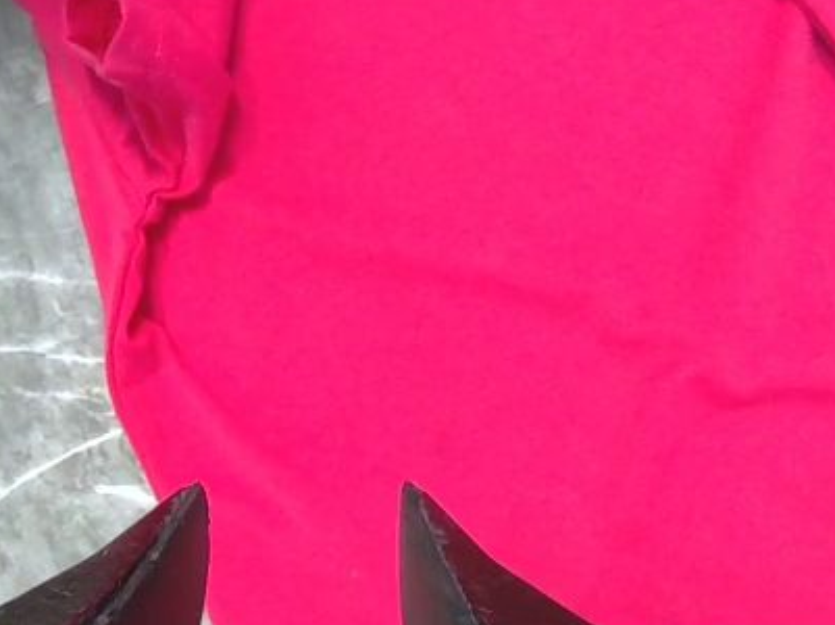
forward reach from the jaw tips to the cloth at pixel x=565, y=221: 14 cm
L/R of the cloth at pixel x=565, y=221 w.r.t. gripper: Right
